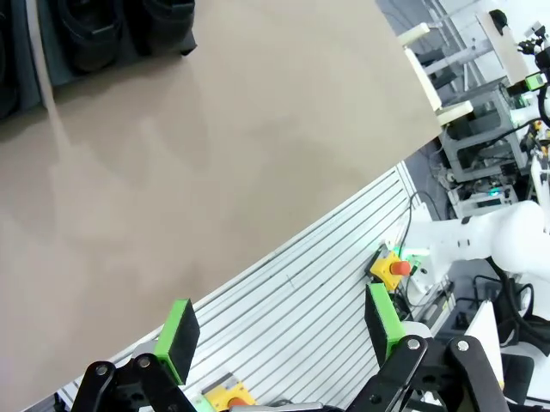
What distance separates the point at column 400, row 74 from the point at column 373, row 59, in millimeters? 111 mm
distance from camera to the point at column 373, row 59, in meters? 0.703 m
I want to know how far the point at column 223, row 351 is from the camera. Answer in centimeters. 57.0 cm
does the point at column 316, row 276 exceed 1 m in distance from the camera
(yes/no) No
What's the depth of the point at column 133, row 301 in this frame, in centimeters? 38.0 cm
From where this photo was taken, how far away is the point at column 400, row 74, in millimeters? 757 mm
